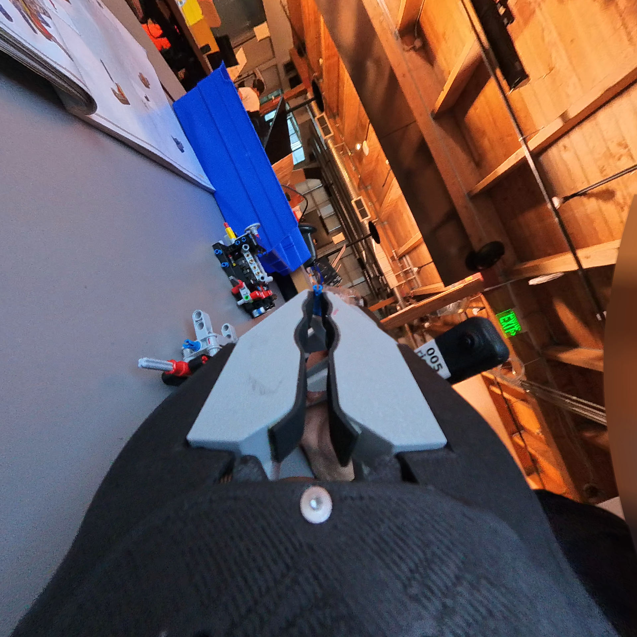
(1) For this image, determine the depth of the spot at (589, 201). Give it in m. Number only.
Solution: 2.61
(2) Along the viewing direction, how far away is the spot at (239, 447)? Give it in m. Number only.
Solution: 0.06
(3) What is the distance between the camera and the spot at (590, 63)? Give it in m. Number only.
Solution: 2.17
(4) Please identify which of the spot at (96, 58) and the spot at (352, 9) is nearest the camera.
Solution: spot at (96, 58)
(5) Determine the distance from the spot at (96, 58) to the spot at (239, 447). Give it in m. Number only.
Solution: 0.32
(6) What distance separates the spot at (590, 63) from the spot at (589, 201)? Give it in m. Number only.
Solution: 1.12
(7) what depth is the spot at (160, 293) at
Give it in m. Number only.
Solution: 0.17
